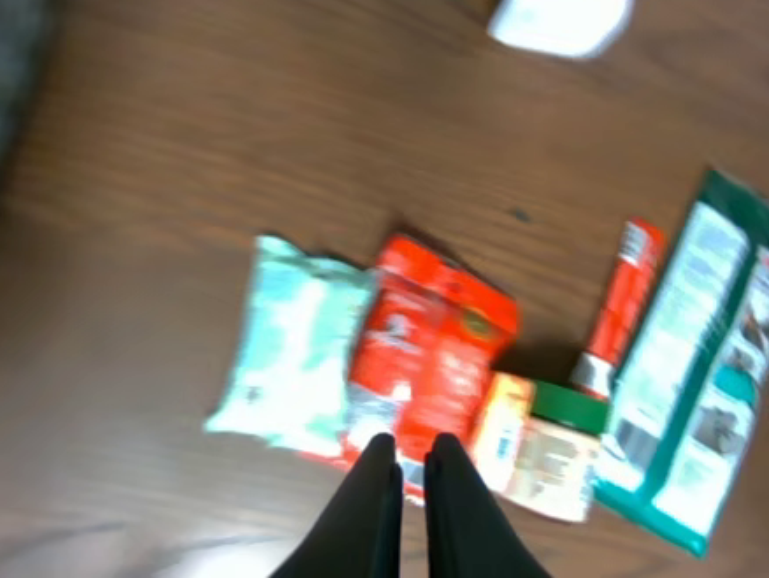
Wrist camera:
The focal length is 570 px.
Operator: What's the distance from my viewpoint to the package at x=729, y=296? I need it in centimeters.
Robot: It's roughly 48.0cm from the lens.
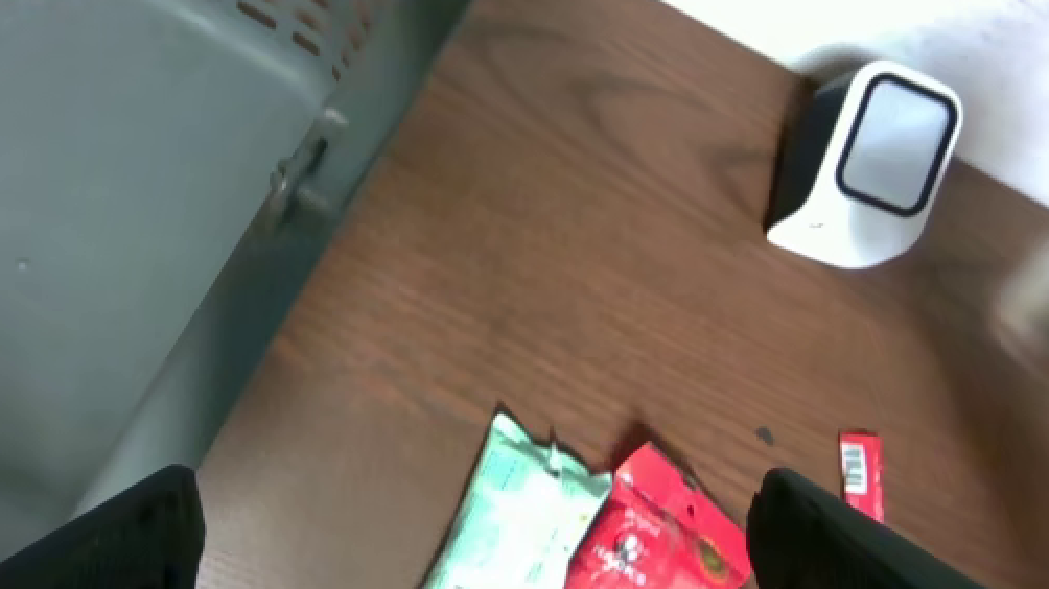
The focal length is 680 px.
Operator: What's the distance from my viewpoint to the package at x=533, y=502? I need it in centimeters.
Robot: It's roughly 39.8cm from the lens.
